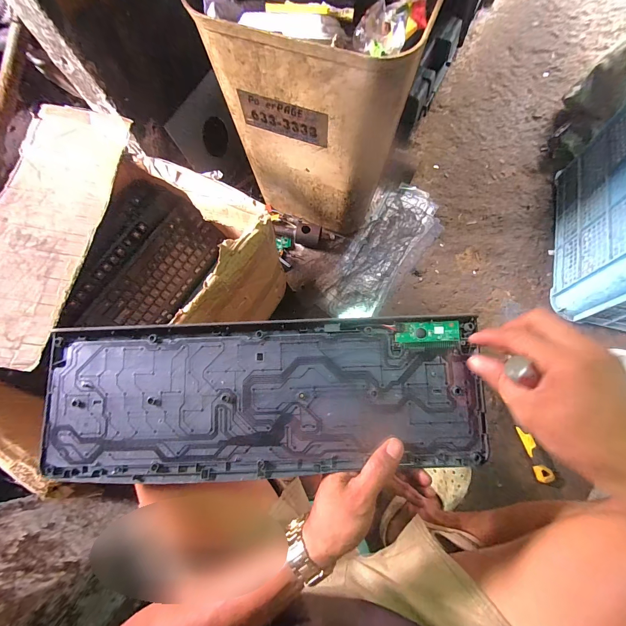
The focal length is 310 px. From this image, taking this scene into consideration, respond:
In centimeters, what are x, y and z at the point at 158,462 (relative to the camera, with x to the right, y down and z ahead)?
(-15.1, 14.6, 30.3)

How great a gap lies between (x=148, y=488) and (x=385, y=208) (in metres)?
0.863

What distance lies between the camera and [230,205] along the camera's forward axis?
54.7 cm

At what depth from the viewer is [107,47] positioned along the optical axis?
0.547 m

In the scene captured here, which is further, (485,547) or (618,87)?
(618,87)

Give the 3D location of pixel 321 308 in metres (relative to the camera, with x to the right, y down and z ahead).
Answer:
(0.024, -0.012, 0.844)

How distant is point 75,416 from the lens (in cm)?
31.1

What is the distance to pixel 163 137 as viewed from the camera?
728 mm

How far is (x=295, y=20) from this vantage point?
43.6cm

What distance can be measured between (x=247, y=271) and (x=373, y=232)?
1.679 feet

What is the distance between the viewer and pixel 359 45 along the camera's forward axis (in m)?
0.455

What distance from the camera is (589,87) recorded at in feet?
2.827

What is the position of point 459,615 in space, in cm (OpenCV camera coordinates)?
(16.3, 33.8, 34.7)

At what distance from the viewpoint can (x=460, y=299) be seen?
2.766ft

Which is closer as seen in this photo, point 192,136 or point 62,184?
point 62,184

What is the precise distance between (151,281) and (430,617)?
66.7 centimetres

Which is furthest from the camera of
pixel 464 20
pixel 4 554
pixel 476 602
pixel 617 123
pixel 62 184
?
pixel 464 20

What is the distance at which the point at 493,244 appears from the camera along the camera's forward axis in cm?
89.4

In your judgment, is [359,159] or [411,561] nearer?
[411,561]

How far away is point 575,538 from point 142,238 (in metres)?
0.782

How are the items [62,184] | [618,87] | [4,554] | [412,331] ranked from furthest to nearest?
[618,87] > [62,184] > [4,554] > [412,331]

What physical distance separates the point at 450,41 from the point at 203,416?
1217 mm

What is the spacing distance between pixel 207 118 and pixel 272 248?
1.646 feet
